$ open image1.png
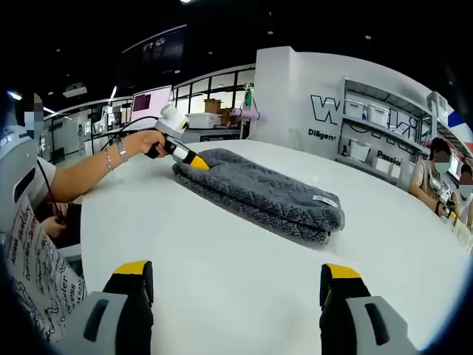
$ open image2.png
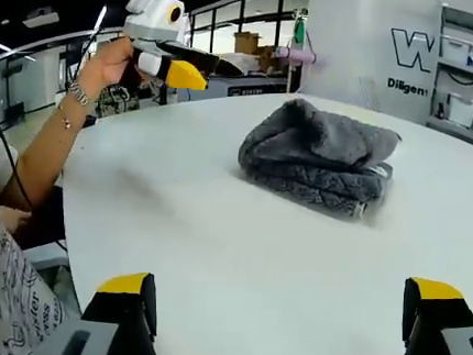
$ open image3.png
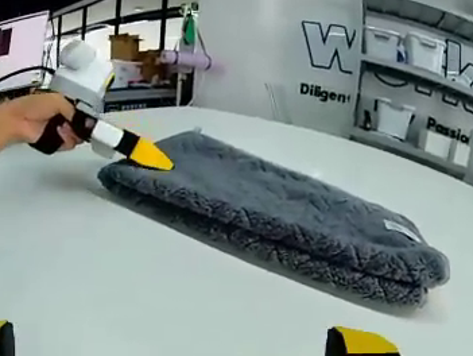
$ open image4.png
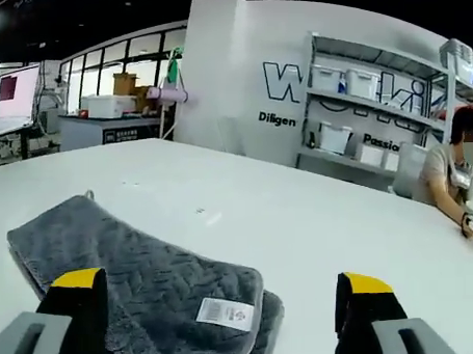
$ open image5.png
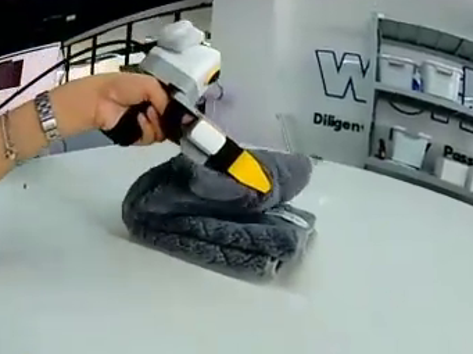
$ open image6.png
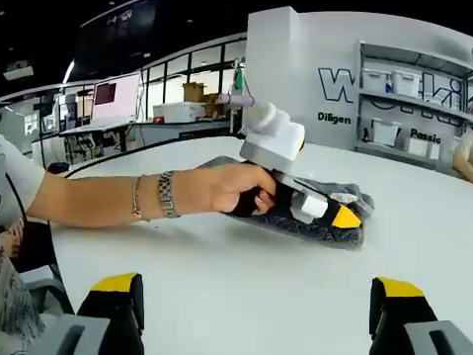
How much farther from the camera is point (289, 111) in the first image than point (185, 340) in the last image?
2.287 m.
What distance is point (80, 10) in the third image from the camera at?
4.360 m.
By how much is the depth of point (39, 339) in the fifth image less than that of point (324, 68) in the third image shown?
2.406 m.
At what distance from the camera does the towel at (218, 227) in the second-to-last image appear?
0.274 m.
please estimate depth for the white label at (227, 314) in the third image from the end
0.181 m.
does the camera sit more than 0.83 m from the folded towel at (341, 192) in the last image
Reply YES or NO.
NO.
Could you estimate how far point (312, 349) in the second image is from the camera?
0.115 m.
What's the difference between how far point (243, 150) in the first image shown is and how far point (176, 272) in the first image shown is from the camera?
0.664 m.
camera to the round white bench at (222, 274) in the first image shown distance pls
0.151 m.
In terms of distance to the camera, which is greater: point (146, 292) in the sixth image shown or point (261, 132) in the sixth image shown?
Point (261, 132) in the sixth image shown.
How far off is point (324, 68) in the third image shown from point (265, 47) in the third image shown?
0.595 m.
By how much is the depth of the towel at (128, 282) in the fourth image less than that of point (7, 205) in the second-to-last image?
0.163 m.
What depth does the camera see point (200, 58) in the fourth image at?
2.530 m.
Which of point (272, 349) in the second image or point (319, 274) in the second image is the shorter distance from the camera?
Point (272, 349) in the second image.
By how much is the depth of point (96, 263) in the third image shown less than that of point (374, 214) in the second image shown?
0.045 m.
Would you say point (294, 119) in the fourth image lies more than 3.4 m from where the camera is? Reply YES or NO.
NO.
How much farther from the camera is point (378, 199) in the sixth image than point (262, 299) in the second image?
0.243 m.
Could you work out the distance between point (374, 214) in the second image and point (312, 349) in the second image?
0.189 m.
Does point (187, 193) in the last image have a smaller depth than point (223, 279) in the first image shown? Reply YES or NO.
NO.
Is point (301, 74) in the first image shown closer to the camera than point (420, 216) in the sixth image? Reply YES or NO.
NO.
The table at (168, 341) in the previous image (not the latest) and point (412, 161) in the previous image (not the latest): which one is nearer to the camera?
The table at (168, 341) in the previous image (not the latest).
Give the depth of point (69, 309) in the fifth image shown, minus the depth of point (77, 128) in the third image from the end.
-1.915 m.
